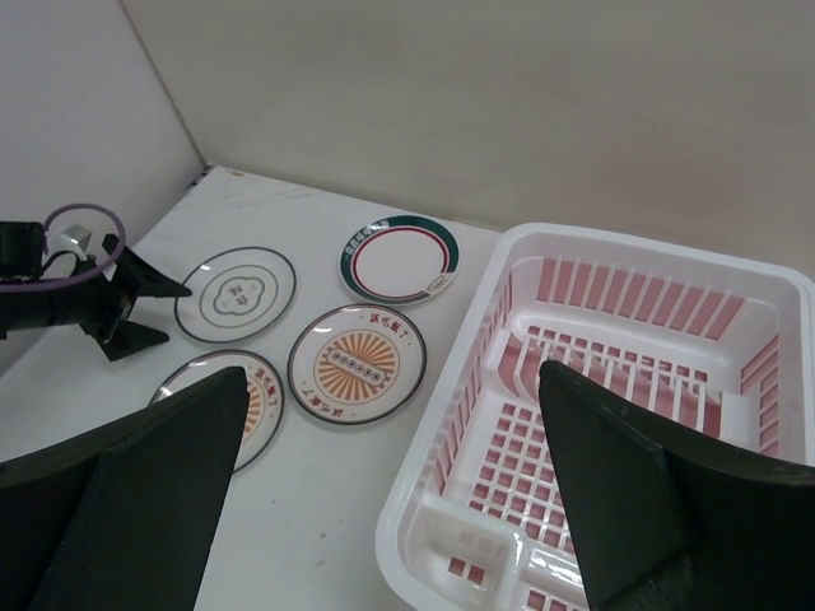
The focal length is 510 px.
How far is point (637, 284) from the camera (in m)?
0.576
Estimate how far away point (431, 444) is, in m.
0.423
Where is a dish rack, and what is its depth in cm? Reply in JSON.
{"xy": [694, 334], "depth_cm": 59.8}
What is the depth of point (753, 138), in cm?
52.4
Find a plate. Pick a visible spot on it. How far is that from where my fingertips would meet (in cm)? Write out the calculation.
Where the fingertips would meet: at (392, 373), depth ≈ 14.9 cm
Plate: at (358, 362), depth ≈ 64.5 cm
Ahead = object depth - fingertip depth = 64.5 - 14.9 = 49.6 cm
Right of the fingertips ≈ -6.1 cm
Down from the fingertips ≈ 4.9 cm
Total distance = √(ahead² + right² + down²) = √(49.6² + (-6.1)² + 4.9²) = 50.2 cm
